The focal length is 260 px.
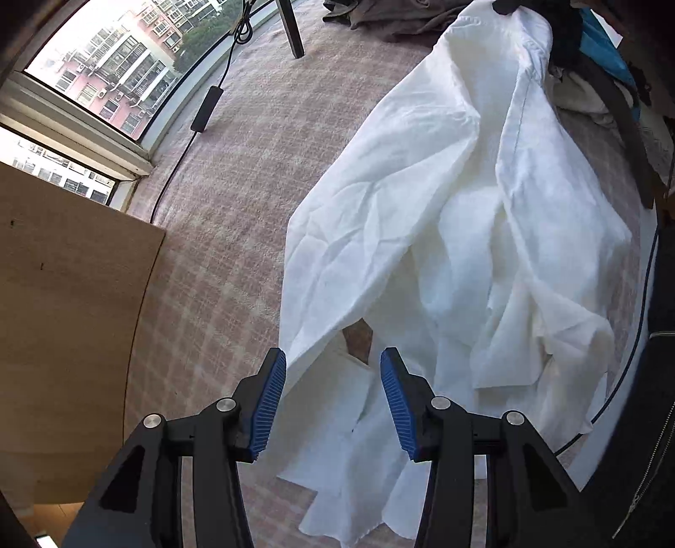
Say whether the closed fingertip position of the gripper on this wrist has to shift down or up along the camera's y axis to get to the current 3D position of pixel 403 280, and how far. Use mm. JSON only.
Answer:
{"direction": "up", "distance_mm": 37}

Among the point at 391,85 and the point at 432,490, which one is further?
the point at 391,85

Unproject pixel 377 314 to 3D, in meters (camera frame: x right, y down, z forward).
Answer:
(0.030, 0.020, 0.178)

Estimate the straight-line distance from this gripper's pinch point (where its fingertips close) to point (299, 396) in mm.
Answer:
87

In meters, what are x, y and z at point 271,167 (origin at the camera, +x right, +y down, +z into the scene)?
(-0.062, -0.117, 0.235)

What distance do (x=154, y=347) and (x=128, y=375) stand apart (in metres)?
0.088

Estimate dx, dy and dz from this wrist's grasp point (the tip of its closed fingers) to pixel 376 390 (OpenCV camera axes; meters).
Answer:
(0.032, 0.043, 0.049)

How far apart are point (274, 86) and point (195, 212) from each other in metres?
0.189

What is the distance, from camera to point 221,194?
0.806ft

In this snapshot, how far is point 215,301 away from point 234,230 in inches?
2.80

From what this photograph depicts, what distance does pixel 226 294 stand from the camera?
23.0 centimetres

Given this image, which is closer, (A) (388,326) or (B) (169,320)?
(A) (388,326)

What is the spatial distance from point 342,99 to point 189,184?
0.662 feet

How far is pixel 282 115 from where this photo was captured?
0.794ft

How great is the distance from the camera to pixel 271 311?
218mm

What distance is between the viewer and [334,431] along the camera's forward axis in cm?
18.5

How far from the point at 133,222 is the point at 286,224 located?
18.9cm

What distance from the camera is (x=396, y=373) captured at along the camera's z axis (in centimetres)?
9.2

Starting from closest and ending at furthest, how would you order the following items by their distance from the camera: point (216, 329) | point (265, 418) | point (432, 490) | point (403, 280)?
point (432, 490) → point (265, 418) → point (403, 280) → point (216, 329)

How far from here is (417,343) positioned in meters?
0.172

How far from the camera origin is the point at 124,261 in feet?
0.763

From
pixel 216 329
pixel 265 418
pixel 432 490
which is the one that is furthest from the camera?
pixel 216 329

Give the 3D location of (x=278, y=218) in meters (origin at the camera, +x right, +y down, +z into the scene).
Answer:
(-0.050, -0.061, 0.227)

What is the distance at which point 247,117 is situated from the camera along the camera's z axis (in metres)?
0.254

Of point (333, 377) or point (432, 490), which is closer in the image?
point (432, 490)

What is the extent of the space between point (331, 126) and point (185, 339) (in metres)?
0.266

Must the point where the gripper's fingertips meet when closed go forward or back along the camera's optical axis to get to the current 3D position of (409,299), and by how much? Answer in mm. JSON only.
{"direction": "forward", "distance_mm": 41}
